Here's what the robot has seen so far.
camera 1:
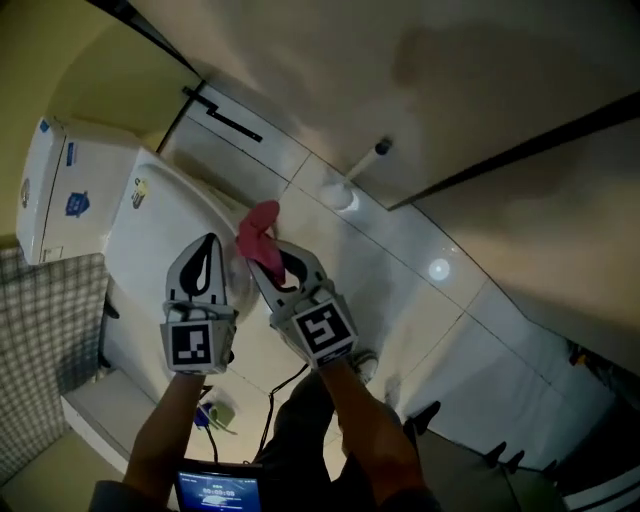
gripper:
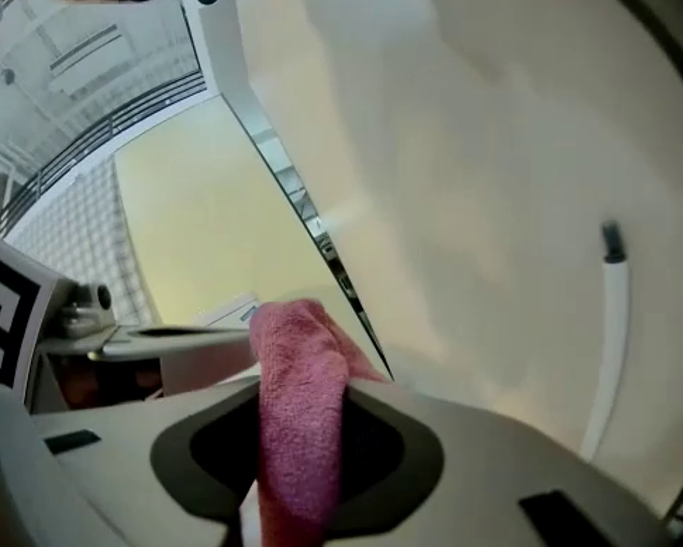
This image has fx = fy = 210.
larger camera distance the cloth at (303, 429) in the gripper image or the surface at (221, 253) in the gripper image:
surface at (221, 253) in the gripper image
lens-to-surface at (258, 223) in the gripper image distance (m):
0.744
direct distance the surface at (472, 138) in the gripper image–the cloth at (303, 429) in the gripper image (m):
0.290
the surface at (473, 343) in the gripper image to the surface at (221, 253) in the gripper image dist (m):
0.786
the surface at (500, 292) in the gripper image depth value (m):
0.254
